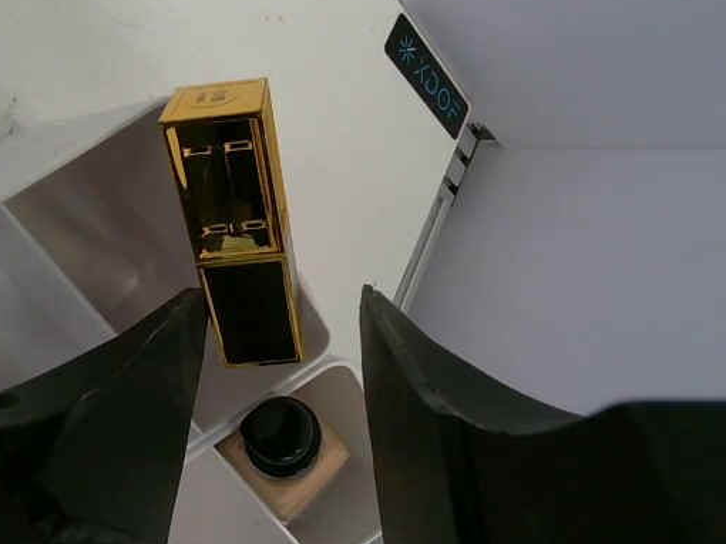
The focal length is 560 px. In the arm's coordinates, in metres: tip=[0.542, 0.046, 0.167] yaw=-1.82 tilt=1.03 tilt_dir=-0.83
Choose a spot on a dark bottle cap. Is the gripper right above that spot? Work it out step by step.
Dark bottle cap: pixel (281, 432)
Where the gripper would land: (281, 299)
Offset right in the image ≈ -0.001 m
Offset up in the image ≈ -0.037 m
Image right, in the arm's axes = (cos(yaw), sin(yaw)) = (cos(-1.82), sin(-1.82)) = (-0.247, -0.969)
Image up, in the arm's axes = (-sin(yaw), cos(yaw)) = (0.969, -0.247)
Move = offset right × image right + offset up × image up = -0.001 × (-0.247, -0.969) + (-0.037) × (0.969, -0.247) = (-0.036, 0.010) m
Target = tip + move = (0.542, 0.046) + (-0.036, 0.010) = (0.506, 0.056) m
Length of the move = √((-0.036)² + 0.010²) = 0.037 m
Lined up (within 0.02 m)? 0.037 ≥ 0.02, so no
